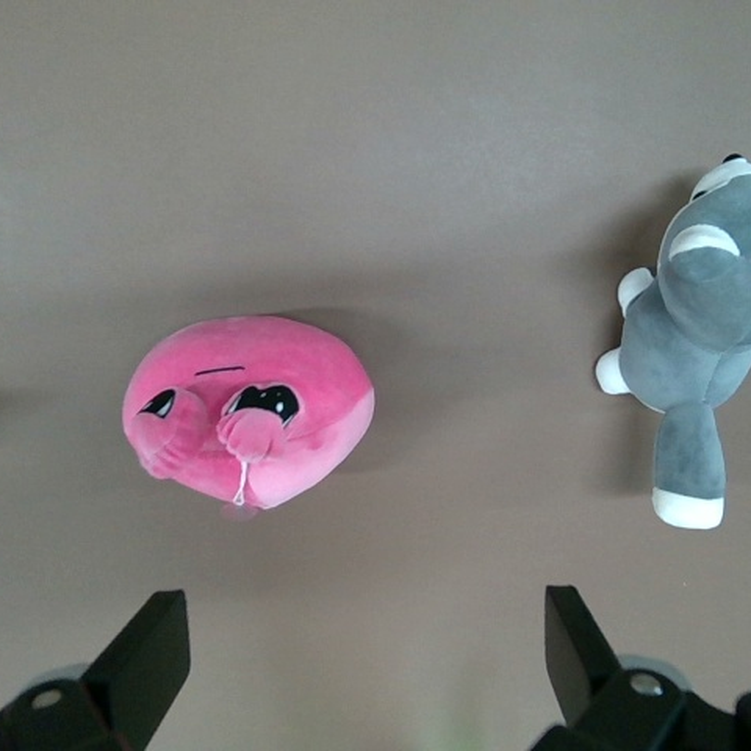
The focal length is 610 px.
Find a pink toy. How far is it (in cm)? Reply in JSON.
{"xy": [244, 407], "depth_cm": 36.6}
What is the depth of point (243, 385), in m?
0.392
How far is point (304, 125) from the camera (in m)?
0.488
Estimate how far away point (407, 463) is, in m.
0.570
